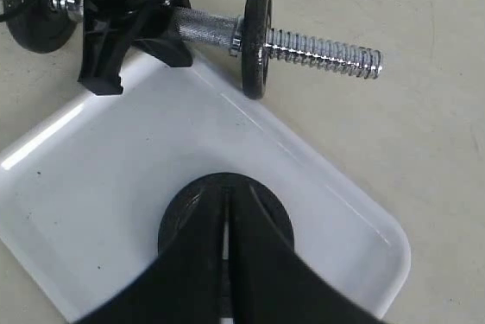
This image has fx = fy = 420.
Across the image, toward the white tray at x=75, y=198, which way does the chrome dumbbell bar at x=198, y=27 need to go? Left or right?
left
For moving the chrome dumbbell bar at x=198, y=27 to the white tray at x=75, y=198, state the direction in the image: up or down.
down
